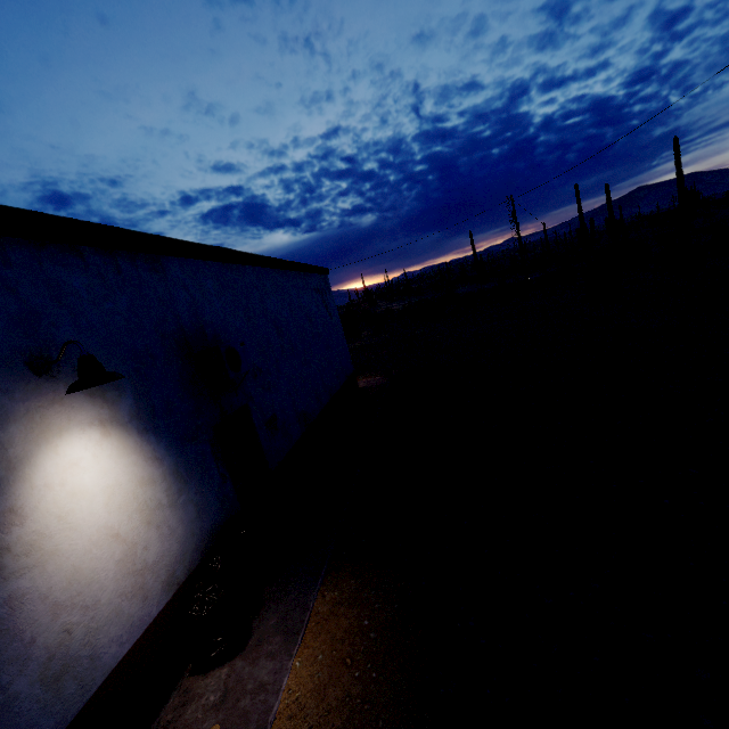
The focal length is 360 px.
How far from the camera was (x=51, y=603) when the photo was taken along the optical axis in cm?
300

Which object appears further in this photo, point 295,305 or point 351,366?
point 351,366

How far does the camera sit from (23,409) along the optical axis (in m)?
3.12

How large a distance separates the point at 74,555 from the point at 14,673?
0.81 metres

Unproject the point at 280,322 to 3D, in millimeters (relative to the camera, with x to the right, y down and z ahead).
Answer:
(-2049, -1018, 8922)

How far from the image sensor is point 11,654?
2.69 metres

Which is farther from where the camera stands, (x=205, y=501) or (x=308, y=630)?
(x=205, y=501)

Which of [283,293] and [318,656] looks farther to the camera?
[283,293]

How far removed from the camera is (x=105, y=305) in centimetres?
416

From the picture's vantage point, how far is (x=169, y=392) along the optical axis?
4.80 meters

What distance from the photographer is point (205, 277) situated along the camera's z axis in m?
6.24

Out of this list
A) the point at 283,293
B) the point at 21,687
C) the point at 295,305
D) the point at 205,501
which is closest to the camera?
the point at 21,687

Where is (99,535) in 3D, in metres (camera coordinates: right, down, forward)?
(-2.54, 1.65, 3.50)

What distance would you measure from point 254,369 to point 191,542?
131 inches

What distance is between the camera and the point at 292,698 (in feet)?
11.4

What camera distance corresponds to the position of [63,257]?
379 centimetres

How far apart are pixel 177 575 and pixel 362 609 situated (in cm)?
221

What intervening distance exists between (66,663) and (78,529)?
1.03 meters

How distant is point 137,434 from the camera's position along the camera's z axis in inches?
164

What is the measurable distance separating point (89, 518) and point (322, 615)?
108 inches

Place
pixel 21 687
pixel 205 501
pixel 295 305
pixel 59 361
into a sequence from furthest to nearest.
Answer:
1. pixel 295 305
2. pixel 205 501
3. pixel 59 361
4. pixel 21 687

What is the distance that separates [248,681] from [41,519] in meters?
2.56

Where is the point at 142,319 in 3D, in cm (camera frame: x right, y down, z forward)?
(-283, -57, 466)
